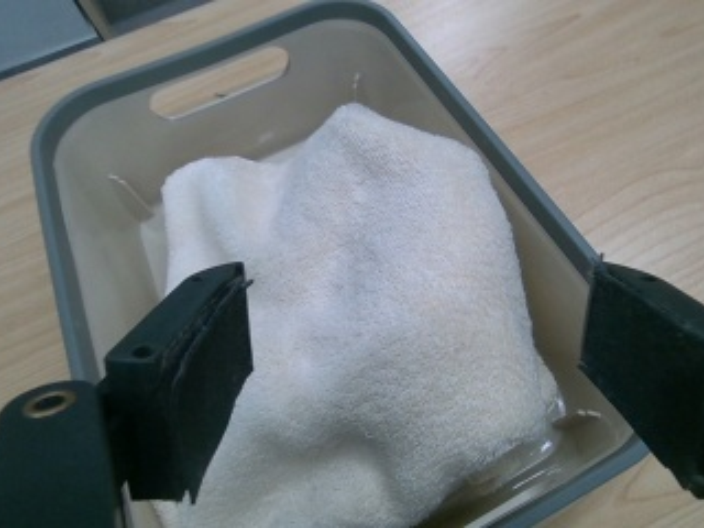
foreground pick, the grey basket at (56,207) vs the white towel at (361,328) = the white towel
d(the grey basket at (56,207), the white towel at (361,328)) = 164 millimeters
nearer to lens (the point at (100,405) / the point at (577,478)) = the point at (100,405)
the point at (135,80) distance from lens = 256 millimeters
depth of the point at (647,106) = 321 millimeters
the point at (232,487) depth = 153 millimeters
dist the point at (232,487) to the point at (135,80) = 212 millimeters
